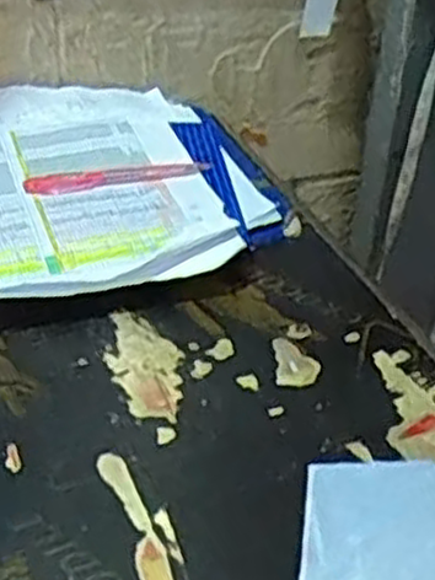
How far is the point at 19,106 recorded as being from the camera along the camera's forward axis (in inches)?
28.78

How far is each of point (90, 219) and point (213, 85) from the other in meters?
0.273

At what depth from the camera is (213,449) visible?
18.38 inches

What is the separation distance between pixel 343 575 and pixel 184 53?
0.530 metres

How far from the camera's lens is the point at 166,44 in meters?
0.785

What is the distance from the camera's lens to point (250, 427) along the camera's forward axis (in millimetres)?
482

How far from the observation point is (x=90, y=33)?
2.453ft

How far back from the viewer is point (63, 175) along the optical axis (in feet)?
2.122

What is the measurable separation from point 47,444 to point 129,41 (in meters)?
0.422

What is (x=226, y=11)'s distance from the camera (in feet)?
2.591

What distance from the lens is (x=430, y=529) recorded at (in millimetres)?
425

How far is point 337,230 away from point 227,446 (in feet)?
1.694

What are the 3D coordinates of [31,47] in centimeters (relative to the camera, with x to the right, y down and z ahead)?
(-15.5, -20.1, 74.2)

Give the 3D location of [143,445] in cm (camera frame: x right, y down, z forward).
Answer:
(-3.9, 8.2, 46.6)

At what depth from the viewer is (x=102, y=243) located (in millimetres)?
580

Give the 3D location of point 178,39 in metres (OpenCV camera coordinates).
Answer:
(-0.035, -0.218, 0.788)

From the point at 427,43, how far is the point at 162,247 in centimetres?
34.0

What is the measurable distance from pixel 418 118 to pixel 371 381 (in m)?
0.355
